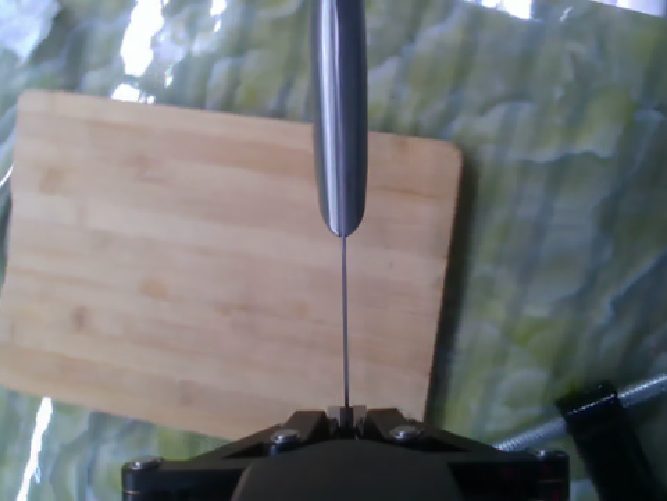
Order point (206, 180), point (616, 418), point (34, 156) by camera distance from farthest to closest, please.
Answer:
point (34, 156)
point (206, 180)
point (616, 418)

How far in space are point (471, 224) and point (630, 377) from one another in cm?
14.8

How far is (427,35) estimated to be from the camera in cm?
43.1

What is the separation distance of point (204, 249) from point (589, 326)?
10.87 inches

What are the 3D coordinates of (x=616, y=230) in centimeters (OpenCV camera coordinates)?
(18.9, -1.3, 41.4)

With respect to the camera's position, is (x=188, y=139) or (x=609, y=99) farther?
(x=188, y=139)

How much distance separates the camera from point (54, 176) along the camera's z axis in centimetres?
48.5

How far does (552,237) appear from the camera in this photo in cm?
42.4

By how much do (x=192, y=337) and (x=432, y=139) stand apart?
0.741ft

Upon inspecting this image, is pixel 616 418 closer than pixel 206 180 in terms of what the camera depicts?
Yes

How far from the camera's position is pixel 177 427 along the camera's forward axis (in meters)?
0.496

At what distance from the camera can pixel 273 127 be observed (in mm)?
443

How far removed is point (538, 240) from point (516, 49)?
0.425 ft

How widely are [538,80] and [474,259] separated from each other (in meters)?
0.128

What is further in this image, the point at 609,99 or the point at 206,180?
the point at 206,180

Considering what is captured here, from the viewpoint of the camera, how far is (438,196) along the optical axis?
0.423m

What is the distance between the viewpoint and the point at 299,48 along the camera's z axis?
452 millimetres

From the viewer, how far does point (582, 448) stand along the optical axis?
0.419 metres

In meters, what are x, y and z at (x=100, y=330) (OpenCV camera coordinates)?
(-0.176, 0.061, 0.486)

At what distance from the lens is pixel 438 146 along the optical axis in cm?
42.0

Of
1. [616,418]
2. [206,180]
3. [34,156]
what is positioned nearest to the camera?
[616,418]

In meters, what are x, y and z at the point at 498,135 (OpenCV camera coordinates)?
(0.113, -0.079, 0.426)
